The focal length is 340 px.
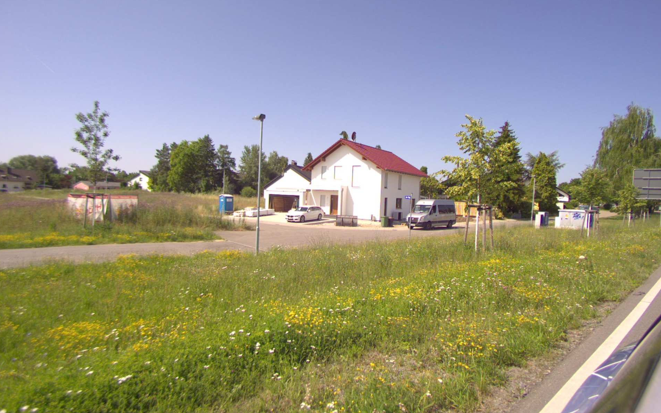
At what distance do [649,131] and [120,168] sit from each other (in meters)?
66.1

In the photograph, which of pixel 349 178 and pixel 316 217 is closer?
pixel 316 217

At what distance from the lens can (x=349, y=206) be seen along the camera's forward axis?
36644 millimetres

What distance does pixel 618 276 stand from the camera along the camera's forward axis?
276 inches

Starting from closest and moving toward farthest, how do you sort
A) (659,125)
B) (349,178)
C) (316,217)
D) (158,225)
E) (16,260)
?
(16,260), (158,225), (316,217), (349,178), (659,125)

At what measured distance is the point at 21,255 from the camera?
34.4 feet

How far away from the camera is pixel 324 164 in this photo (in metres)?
38.5

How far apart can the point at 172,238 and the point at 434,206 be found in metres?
22.1

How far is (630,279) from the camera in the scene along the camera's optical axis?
7.23 m

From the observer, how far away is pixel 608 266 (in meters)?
8.29

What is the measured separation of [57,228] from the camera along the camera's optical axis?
554 inches

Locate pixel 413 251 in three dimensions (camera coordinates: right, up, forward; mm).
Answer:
(2752, -1437, 11506)

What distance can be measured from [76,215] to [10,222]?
2.76 m

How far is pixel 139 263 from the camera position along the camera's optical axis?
971 cm

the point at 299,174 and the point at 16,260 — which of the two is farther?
the point at 299,174

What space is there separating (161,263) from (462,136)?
388 inches

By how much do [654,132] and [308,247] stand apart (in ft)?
202

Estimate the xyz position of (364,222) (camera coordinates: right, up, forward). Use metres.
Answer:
(3.41, -1.57, 34.66)

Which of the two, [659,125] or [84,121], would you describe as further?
[659,125]

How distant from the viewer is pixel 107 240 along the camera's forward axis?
1398 cm

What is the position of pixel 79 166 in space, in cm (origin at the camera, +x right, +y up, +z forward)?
(-1136, 177, 1544)

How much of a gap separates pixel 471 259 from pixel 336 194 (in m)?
29.4

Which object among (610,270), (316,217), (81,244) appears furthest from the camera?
(316,217)
